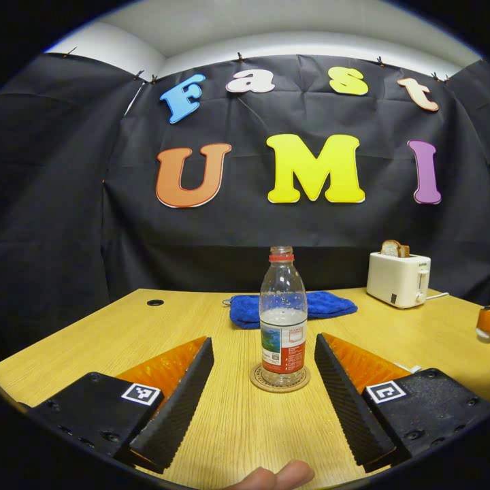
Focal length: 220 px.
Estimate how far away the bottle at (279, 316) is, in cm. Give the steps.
Actual span ≈ 5.5 cm
Endpoints: (259, 316), (306, 316)
Span in pixels = 306 − 259 = 47 px
Depth = focal length × actual span / span in pixels = 220 × 5.5 / 47 = 25.7 cm
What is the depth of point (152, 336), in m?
0.361
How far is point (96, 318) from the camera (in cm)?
37.8
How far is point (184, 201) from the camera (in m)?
0.699
